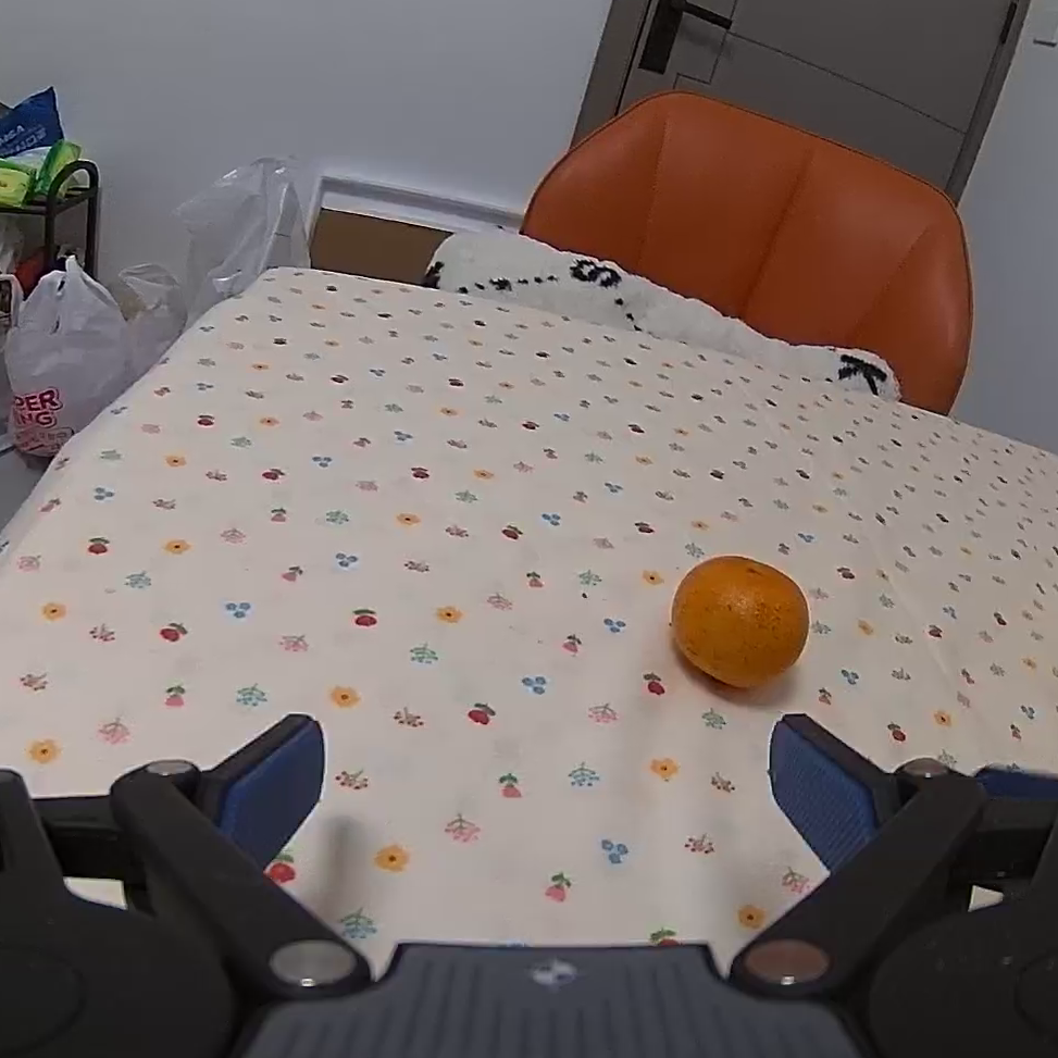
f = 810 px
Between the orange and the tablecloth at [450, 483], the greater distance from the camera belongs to the tablecloth.
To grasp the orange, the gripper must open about 4cm.
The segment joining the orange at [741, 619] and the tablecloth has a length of 13cm.
